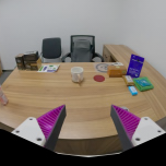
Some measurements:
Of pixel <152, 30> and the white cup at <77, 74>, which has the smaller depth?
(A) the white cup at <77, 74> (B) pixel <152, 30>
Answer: A
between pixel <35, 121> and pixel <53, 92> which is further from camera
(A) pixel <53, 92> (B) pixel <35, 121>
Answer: A
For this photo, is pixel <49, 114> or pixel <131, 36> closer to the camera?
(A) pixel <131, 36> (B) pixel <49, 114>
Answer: B
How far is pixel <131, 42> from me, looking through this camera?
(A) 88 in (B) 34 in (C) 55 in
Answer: C
